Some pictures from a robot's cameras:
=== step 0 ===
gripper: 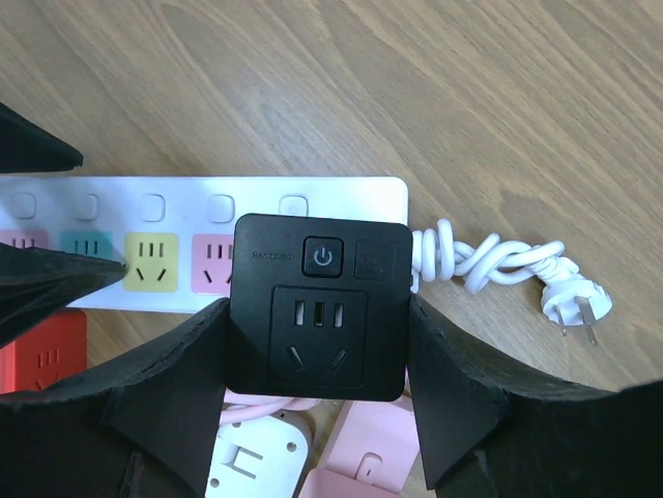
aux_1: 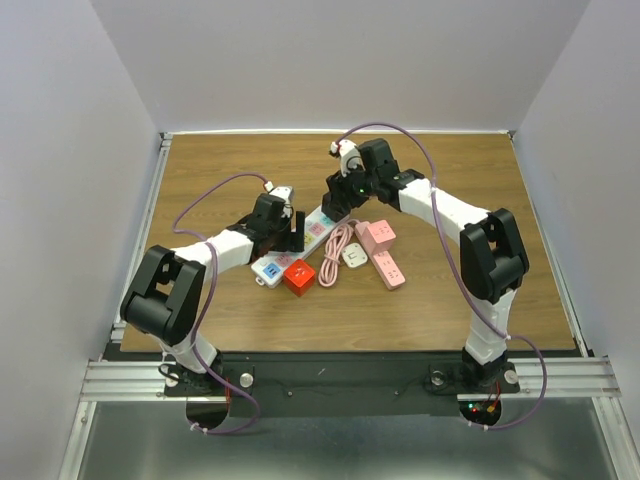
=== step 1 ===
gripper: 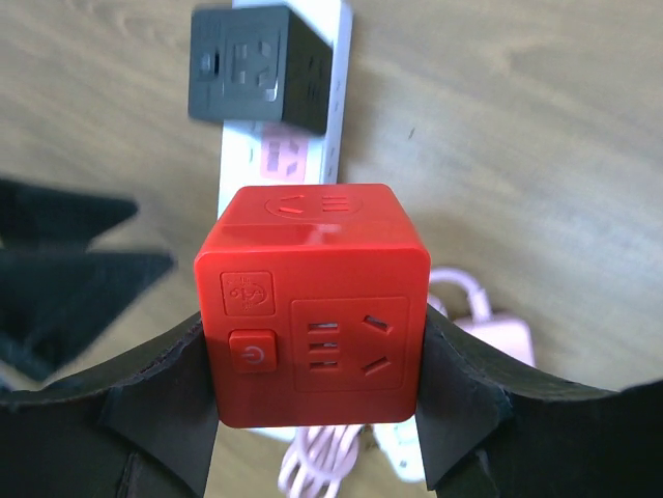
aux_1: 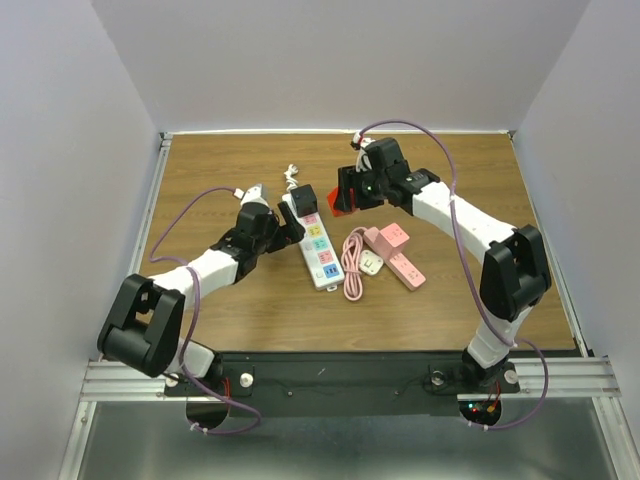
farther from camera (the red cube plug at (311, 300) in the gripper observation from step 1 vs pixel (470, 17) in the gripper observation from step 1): Pixel (470, 17) in the gripper observation from step 1
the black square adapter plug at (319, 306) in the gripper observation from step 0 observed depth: 0.132 m
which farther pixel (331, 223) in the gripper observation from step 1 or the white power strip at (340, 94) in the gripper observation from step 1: The white power strip at (340, 94) in the gripper observation from step 1
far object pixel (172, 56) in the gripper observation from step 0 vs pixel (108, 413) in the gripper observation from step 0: Pixel (172, 56) in the gripper observation from step 0
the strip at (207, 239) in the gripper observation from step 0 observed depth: 0.230 m
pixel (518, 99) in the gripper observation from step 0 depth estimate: 0.237 m
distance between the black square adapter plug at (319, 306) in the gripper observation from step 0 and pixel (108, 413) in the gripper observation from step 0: 0.075 m
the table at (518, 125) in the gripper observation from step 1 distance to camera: 0.246 m
